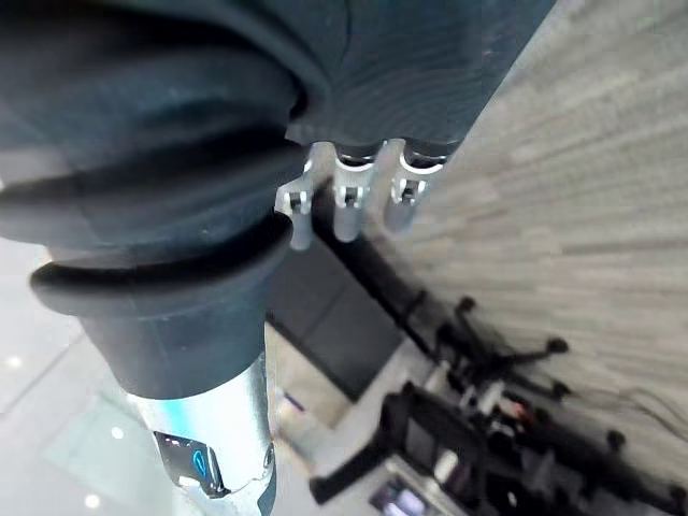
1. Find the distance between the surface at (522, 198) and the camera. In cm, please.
79.9
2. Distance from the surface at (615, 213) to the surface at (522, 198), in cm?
18.4
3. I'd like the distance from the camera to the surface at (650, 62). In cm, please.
48.5
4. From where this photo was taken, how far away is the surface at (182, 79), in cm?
4.1
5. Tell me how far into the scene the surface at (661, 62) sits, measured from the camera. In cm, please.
47.6
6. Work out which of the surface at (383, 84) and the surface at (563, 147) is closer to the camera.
surface at (383, 84)
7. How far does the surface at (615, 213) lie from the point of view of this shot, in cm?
68.1
